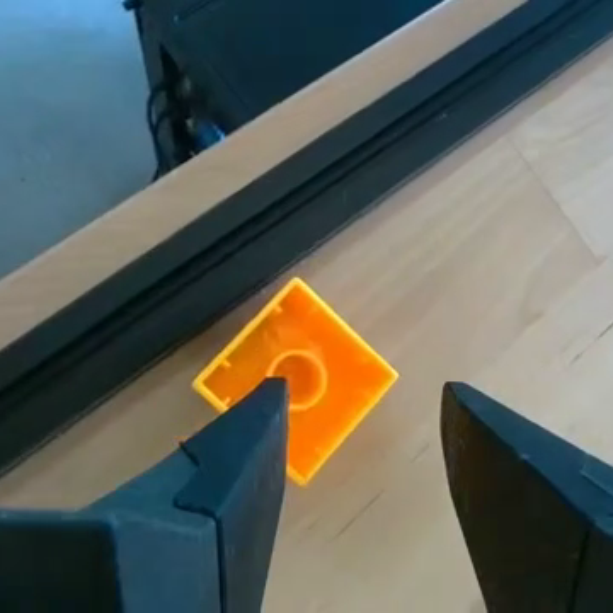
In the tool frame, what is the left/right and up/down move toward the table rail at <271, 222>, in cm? It's 2.0 centimeters left and 3.1 centimeters up in the gripper's frame.
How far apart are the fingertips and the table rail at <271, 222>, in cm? About 5.0 centimeters straight-line.
